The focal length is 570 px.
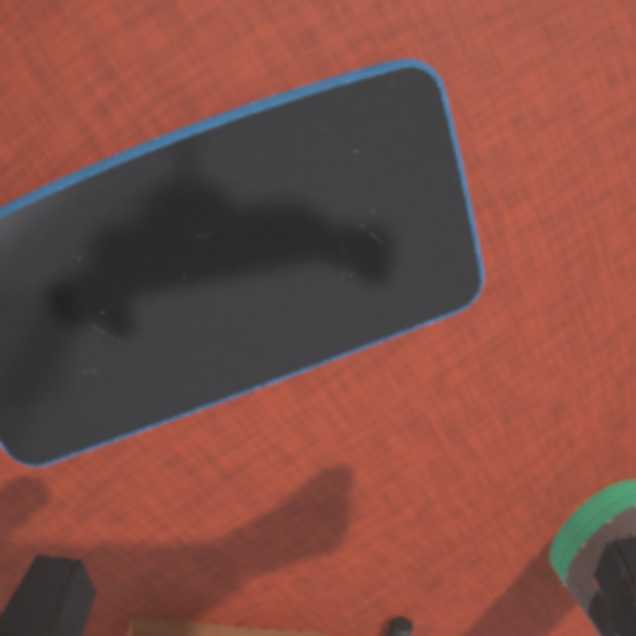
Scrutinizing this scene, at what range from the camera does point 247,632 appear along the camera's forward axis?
201 millimetres

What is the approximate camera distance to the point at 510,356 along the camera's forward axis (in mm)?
175

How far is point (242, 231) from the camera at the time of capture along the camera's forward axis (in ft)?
0.44

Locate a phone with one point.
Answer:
(208,262)

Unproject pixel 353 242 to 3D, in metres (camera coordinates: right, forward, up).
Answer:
(0.009, 0.141, 0.019)

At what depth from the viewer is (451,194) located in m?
0.14

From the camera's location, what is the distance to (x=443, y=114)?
0.431ft

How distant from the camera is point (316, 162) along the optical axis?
5.15 inches

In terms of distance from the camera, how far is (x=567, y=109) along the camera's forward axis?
0.14 m

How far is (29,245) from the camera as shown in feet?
0.41

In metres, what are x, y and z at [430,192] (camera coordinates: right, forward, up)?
(0.028, 0.139, 0.031)
